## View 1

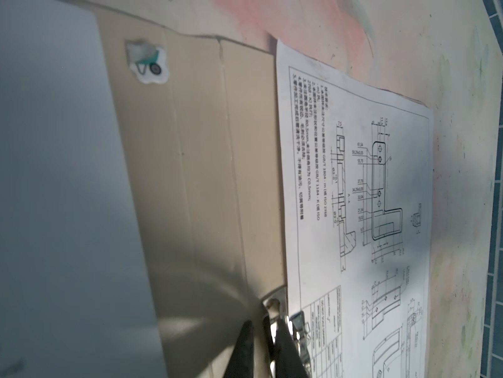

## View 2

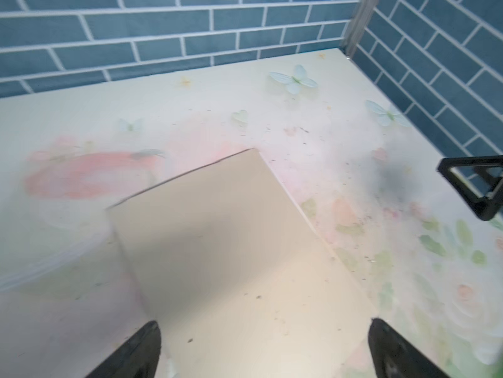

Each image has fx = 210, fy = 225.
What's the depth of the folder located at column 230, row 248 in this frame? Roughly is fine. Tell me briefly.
Somewhere near 0.29 m.
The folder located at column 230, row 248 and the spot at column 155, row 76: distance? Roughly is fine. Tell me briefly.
~0.36 m
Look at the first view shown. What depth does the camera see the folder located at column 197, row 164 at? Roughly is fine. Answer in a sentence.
The depth is 0.08 m.
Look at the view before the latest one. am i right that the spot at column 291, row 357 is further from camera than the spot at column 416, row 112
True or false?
false
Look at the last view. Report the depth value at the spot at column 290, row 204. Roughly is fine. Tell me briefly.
About 0.34 m from the camera.
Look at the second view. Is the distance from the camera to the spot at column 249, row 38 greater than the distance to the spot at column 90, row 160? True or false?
true
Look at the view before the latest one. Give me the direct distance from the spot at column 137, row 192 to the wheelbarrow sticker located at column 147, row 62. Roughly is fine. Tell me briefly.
Approximately 0.04 m.
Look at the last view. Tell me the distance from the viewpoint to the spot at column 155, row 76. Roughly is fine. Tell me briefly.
0.44 m or so.
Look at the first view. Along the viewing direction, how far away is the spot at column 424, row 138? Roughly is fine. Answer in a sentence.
It's 0.22 m away.
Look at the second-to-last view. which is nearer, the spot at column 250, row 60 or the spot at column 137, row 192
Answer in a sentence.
The spot at column 137, row 192 is closer.
